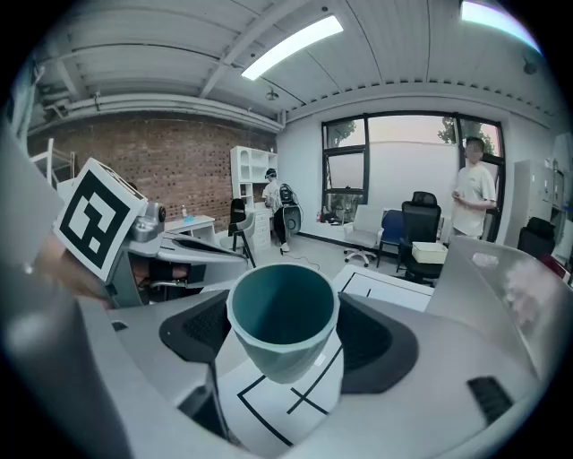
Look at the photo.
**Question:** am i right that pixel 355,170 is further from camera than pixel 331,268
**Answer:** yes

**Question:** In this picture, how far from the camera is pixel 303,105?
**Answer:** 2.22 m

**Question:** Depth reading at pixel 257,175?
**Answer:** 2.63 m

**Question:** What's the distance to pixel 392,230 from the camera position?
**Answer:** 1.72 m

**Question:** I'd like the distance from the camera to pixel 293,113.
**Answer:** 2.43 m

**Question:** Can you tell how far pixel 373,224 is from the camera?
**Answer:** 1.96 m

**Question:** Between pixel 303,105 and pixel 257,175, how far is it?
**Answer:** 1.78 m

